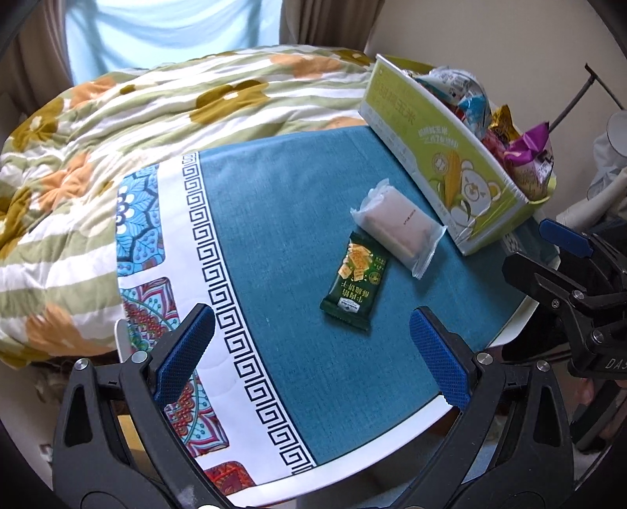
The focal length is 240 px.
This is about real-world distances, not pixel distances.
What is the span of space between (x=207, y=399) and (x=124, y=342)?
91 millimetres

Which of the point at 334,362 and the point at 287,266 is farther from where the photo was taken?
the point at 287,266

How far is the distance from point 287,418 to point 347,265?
0.524 feet

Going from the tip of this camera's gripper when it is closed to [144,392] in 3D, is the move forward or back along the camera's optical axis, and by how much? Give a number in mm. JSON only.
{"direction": "back", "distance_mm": 83}

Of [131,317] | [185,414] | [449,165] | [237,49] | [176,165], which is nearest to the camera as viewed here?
[185,414]

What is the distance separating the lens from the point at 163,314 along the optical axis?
193 millimetres

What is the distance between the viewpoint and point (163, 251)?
0.728 ft

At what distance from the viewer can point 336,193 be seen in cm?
29.3

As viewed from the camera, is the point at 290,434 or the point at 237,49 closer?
the point at 290,434

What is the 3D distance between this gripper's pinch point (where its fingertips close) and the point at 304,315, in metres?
0.096

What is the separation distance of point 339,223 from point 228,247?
124 millimetres

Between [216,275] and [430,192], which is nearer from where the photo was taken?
[216,275]

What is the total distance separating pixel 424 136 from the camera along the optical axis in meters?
0.266

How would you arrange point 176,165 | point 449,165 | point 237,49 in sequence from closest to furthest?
point 449,165
point 176,165
point 237,49

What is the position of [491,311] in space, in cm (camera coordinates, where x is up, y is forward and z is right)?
(-9.5, 24.7, 23.6)

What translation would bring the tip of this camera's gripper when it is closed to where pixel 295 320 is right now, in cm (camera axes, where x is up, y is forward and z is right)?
(-3.9, 8.5, -1.7)

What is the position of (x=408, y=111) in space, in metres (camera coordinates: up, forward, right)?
(0.171, 0.272, 0.126)

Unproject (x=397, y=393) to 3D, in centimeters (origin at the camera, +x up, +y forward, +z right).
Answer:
(-14.9, 19.2, 8.2)

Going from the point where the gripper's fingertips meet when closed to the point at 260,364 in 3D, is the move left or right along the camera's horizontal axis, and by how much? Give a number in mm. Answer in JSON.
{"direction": "left", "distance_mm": 46}

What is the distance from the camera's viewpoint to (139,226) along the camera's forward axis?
0.753 ft

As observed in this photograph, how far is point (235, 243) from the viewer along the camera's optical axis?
0.791 feet

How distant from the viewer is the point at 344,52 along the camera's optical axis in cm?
97.8

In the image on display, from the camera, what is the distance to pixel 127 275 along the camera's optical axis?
0.200m

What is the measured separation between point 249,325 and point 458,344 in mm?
178

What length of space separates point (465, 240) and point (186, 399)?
1.151ft

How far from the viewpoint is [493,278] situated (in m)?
0.272

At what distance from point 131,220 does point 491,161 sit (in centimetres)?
40.4
